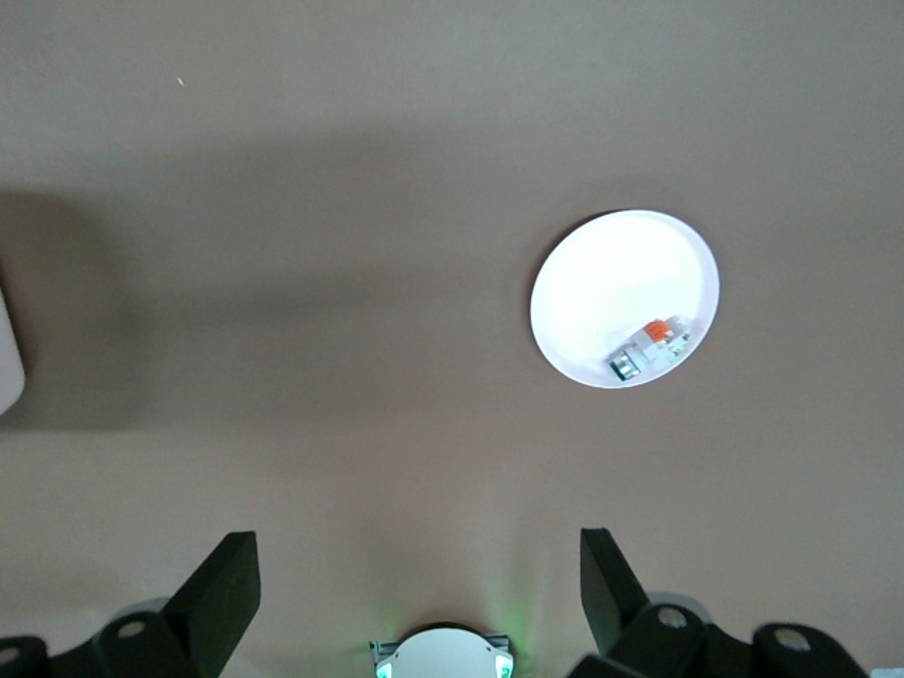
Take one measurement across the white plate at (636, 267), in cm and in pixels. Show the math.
Real size ≈ 18.8 cm
Opposite edges: (531, 299), (718, 299)
Size in pixels = 718 − 531 = 187 px
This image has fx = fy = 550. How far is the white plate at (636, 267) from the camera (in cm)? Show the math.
Distance from the camera = focal length × real size / size in pixels = 550 × 18.8 / 187 = 55.3 cm
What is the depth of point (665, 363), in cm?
54.9
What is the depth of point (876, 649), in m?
0.785
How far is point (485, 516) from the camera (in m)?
0.659
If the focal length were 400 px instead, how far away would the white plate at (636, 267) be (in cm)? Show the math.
Distance from the camera = focal length × real size / size in pixels = 400 × 18.8 / 187 = 40.2 cm
